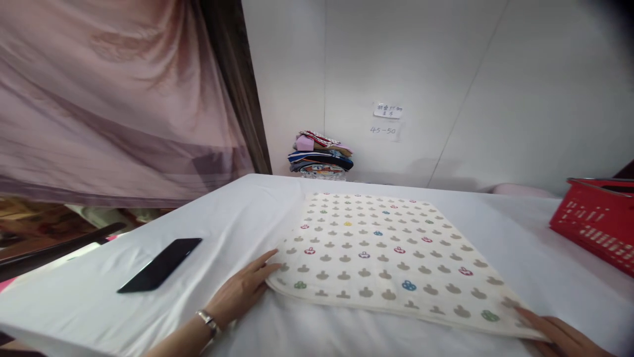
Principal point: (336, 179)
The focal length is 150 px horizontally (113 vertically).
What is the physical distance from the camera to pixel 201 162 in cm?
120.0

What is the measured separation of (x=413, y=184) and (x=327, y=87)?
4.258 feet

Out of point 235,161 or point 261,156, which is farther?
point 261,156

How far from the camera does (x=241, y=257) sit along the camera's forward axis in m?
0.403

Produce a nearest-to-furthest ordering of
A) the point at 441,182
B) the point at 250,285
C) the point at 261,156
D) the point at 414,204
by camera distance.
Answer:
the point at 250,285, the point at 414,204, the point at 441,182, the point at 261,156

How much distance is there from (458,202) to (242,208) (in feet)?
2.972

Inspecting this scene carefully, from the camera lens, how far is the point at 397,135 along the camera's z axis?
124.3cm

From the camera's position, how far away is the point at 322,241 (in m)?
0.452

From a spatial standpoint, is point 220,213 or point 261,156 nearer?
point 220,213

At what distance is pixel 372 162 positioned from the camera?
1.385 m

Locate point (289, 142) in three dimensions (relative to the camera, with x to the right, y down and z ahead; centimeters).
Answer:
(-39.0, -40.8, 128.7)

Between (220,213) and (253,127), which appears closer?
(220,213)

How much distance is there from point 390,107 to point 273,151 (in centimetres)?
106.3

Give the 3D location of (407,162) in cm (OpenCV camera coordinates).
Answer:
(63.8, -19.9, 136.4)

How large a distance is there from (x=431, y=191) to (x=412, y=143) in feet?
2.337

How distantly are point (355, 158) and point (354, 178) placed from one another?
25.7 centimetres

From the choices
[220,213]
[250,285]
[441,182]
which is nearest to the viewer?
[250,285]

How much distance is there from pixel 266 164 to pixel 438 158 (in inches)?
70.75

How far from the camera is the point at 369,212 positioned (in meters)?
0.599

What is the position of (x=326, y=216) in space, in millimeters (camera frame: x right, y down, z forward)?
(-37, 182, 566)

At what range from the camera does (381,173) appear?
4.749 ft

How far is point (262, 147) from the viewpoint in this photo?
1682 mm

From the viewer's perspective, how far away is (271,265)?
0.368 m
